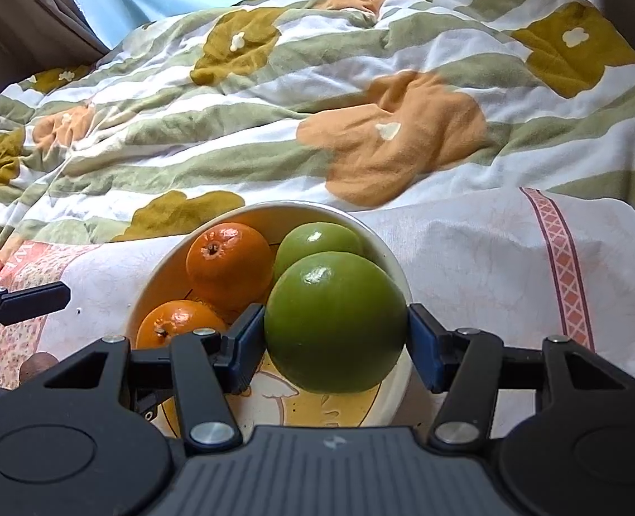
### Is point (101, 412) at a shallower depth than point (626, 359)?
yep

### I want to know how far point (557, 72) is from the camera. A rough figure will do.
53 centimetres

### Tell me how far into the scene point (356, 123) sits, measured from the camera. A rough figure will do.
60 centimetres

### How far is it from point (557, 72) over to point (356, 123)? A rough figure will do.
34 centimetres

### Of point (160, 459) and point (327, 29), which is a longer way from the camera?
point (327, 29)

### I'd like the distance from the camera to point (202, 405). A rough figure will do.
7 centimetres

